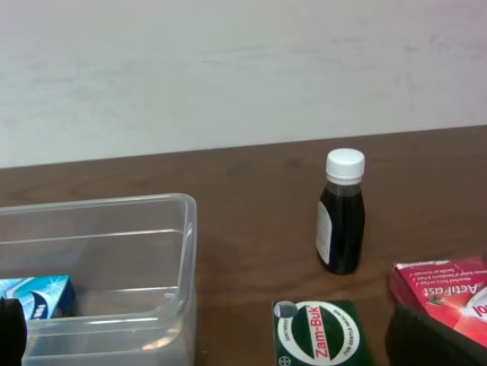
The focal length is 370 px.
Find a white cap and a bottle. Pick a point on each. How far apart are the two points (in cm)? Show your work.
White cap: at (345, 158), depth ≈ 28.9 cm
Bottle: at (339, 221), depth ≈ 31.0 cm
Gap in the image plane ≈ 5.2 cm
Depth gap = 31.0 - 28.9 = 2.1 cm
Total distance = sqrt(gap in the image plane^2 + depth gap^2) = sqrt(5.2^2 + 2.1^2) = 5.6 cm
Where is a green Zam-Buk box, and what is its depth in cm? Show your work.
Location: (325, 363)
Edge pixels: (275, 347), (368, 347)
Span in the image = 368 - 275 = 93 px
Real span ≈ 6.1 cm
Distance = focal length * real span / span in the image = 370 * 6.1 / 93 = 24.3 cm
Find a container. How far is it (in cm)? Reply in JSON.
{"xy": [109, 355], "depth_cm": 20.4}
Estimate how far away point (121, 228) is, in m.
0.312
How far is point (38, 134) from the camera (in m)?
0.598
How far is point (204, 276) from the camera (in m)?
0.359
